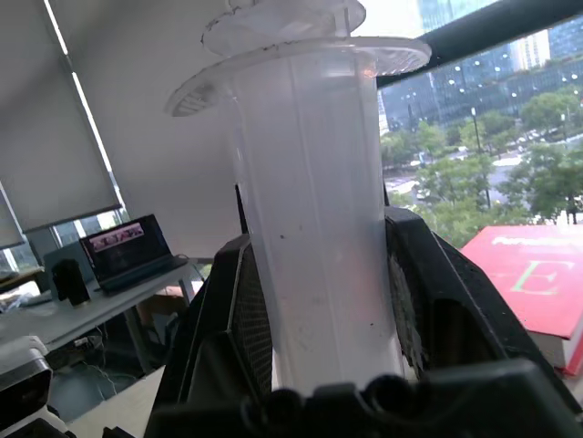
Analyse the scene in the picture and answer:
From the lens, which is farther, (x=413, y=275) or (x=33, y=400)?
(x=33, y=400)

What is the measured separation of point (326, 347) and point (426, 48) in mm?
71

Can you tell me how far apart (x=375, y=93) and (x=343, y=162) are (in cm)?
1.7

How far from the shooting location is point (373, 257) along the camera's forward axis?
0.272 feet

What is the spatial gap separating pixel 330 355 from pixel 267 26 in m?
0.074

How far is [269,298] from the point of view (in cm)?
8.7

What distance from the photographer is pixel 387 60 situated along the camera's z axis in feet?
0.255

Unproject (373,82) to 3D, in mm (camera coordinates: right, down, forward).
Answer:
(19, -29, 75)

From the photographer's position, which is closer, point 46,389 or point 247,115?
point 247,115

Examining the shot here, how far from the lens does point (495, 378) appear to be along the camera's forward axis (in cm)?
5.5

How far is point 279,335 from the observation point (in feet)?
0.294

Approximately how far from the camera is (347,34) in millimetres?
77

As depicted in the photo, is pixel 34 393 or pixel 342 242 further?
pixel 34 393

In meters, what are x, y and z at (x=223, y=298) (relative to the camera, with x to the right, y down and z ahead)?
(-0.012, 0.015, 0.070)

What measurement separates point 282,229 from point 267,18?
0.139 feet

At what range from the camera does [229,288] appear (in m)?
0.073

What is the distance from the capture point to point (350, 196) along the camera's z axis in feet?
0.251

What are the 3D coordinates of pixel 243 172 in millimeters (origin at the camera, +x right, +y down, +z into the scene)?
(-9, -10, 77)

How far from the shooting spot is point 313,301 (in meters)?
0.084

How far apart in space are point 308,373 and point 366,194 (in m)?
0.047

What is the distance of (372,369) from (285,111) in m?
0.063
